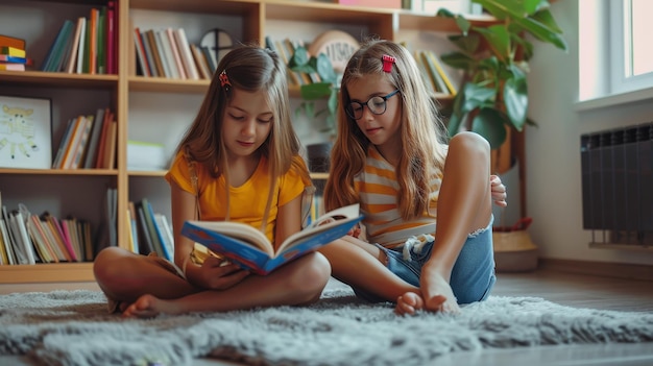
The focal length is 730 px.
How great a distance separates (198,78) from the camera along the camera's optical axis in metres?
3.18

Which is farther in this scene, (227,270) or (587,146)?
(587,146)

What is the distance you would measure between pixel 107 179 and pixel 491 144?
170 centimetres

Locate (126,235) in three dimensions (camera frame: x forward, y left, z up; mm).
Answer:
(2996, 814, -213)

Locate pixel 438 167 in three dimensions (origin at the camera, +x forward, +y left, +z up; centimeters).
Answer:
(177, -27, 4)

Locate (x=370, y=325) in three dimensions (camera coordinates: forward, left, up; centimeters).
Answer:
(123, -7, -24)

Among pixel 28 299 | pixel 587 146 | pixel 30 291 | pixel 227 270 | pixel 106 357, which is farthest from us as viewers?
pixel 587 146

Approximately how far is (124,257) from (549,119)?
2401 mm

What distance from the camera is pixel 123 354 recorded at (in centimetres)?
102

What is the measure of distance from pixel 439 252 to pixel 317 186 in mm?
1882

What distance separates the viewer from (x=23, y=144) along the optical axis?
300cm

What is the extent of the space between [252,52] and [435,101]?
74.8 inches

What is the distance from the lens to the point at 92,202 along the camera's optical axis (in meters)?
3.21

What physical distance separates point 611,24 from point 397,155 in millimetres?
1770

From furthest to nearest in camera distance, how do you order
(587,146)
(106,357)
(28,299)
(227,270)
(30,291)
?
(587,146) > (30,291) > (28,299) > (227,270) > (106,357)

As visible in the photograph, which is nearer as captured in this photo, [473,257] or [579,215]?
[473,257]

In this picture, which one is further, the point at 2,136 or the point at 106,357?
the point at 2,136

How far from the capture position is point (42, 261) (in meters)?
2.96

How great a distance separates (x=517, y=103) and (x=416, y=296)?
2.04m

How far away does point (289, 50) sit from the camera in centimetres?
333

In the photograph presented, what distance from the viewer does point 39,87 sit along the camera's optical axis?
317 centimetres

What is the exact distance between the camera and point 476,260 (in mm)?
1567

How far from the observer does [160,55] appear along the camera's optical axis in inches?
124
